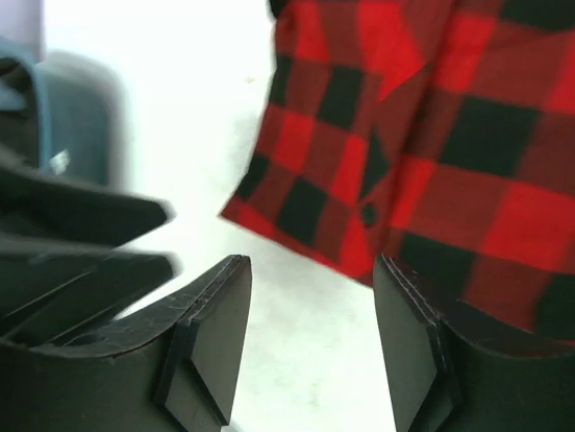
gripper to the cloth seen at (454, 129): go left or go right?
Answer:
right
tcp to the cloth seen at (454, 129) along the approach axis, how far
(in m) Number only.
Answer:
0.094
